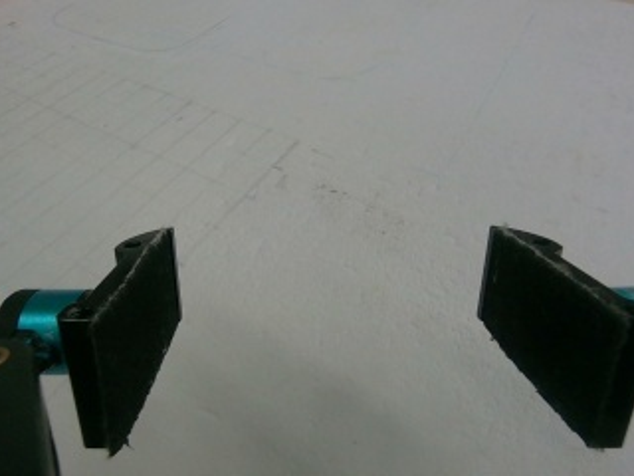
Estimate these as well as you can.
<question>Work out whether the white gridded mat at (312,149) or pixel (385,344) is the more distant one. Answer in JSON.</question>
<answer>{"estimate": "white gridded mat at (312,149)"}</answer>
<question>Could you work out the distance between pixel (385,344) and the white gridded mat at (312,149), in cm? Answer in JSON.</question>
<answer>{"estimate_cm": 11.3}</answer>
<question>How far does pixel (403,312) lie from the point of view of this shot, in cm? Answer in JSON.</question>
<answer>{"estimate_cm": 16.7}</answer>
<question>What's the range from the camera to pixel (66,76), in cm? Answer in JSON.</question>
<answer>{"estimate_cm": 28.1}</answer>
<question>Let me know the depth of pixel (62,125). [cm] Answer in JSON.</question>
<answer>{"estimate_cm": 24.5}</answer>
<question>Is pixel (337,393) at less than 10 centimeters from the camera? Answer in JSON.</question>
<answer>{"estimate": false}</answer>
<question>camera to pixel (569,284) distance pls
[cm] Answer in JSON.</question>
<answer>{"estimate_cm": 7.8}</answer>
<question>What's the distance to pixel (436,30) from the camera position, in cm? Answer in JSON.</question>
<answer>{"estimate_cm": 31.1}</answer>
